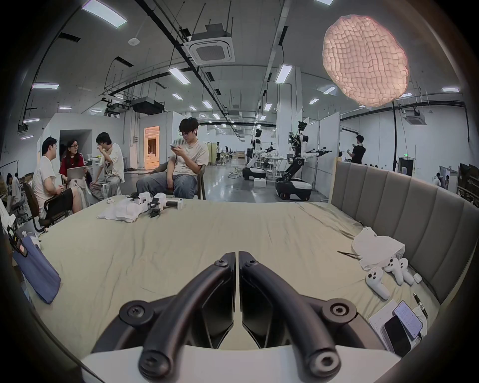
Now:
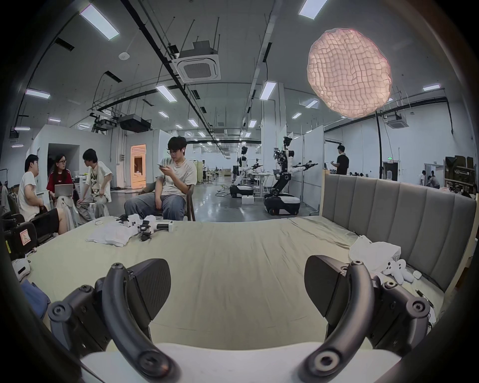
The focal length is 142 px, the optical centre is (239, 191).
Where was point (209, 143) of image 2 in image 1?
[223, 125]
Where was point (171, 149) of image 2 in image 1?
[183, 131]
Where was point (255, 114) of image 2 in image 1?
[271, 98]
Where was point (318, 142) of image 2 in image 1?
[334, 129]
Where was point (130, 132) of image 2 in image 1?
[143, 115]
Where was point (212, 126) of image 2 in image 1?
[227, 108]
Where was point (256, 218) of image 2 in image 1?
[266, 200]
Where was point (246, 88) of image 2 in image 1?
[262, 71]
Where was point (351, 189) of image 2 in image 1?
[361, 178]
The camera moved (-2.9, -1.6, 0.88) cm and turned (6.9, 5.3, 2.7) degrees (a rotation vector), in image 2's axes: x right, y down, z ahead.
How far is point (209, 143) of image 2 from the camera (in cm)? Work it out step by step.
Match in image 1: (223, 125)
Lens distortion: too large to triangulate
Depth ≈ 732.2 cm
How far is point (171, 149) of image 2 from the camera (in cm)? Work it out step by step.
Match in image 1: (183, 131)
Lens distortion: too large to triangulate
Depth ≈ 142.2 cm
